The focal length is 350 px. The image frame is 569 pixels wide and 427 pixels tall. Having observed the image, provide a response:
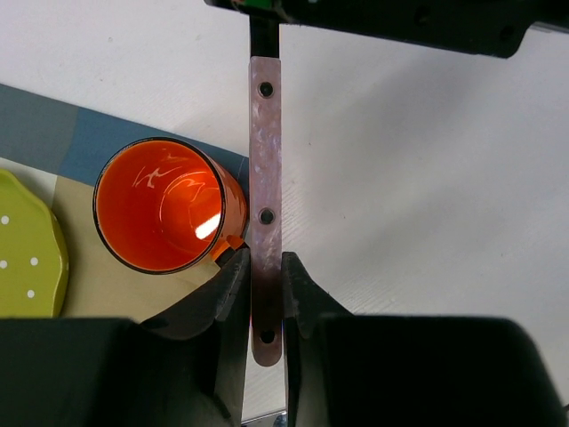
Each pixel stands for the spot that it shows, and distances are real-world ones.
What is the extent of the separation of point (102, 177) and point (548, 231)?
0.34 metres

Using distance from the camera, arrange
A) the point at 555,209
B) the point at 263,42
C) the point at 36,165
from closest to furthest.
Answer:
the point at 263,42 < the point at 555,209 < the point at 36,165

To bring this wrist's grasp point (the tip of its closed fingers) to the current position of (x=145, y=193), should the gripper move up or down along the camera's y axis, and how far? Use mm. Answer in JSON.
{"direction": "up", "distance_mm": 37}

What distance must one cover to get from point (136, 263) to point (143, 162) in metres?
0.07

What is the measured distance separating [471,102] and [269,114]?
0.24 m

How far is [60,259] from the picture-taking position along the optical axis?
0.29 meters

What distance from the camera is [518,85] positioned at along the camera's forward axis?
0.28 metres

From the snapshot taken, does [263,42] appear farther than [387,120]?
No

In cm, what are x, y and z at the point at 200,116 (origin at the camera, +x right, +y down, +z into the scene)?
(-7.1, -9.1, 30.7)

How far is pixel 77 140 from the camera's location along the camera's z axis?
31.3 centimetres

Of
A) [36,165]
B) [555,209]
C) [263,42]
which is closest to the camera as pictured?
[263,42]

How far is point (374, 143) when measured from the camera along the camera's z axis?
0.29 meters

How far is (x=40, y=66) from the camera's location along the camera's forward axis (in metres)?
0.32

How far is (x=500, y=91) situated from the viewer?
0.936 feet

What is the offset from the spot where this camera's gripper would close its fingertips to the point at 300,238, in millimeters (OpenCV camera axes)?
(22, 0, 144)

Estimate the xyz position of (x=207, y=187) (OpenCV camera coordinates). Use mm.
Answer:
(-63, -27, 297)

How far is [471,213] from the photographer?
282 millimetres

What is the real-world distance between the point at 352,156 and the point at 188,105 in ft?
0.50

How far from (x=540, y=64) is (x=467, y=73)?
5.9 cm

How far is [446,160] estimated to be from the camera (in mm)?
286

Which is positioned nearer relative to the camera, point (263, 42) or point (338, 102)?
point (263, 42)

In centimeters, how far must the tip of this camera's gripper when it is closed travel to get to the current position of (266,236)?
2.6

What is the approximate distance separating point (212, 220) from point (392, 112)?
0.18 meters

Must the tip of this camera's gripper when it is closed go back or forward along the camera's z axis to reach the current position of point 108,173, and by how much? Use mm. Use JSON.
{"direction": "forward", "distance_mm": 73}

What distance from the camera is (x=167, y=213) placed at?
297 millimetres

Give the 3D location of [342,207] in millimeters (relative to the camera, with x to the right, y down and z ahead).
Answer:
(52, -10, 292)
